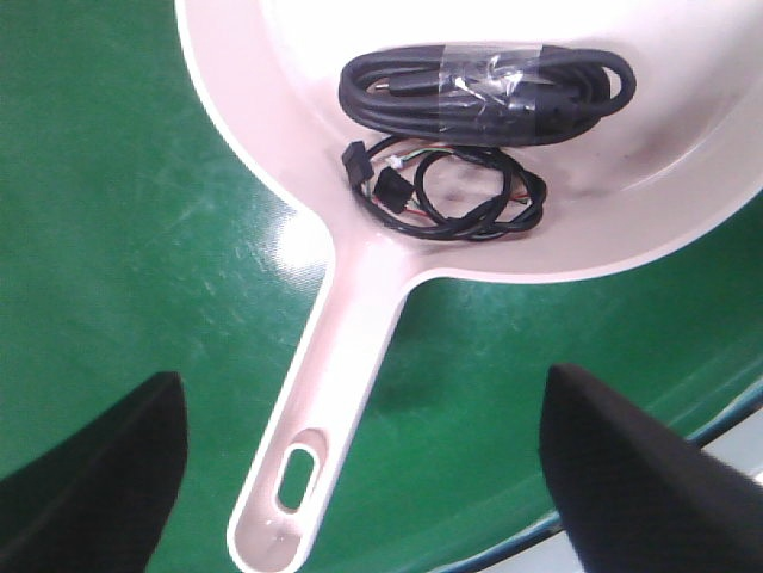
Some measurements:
1. If this shot were printed on clear film and looked at from the front, would the handle located at (346, 339) appear on the right or left of the smooth pale pinkish-beige plastic dustpan located at (669, 166)?
A) left
B) right
A)
2. After a horizontal mirror of the image, is the smooth pale pinkish-beige plastic dustpan located at (669, 166) found to the left or right of the handle located at (346, 339)?
A) right
B) left
B)
3. A caption banner slides in from one edge of the photo. From which edge, bottom or top, must it come to cover the smooth pale pinkish-beige plastic dustpan located at (669, 166) before the handle located at (346, 339)?
A) bottom
B) top
B)
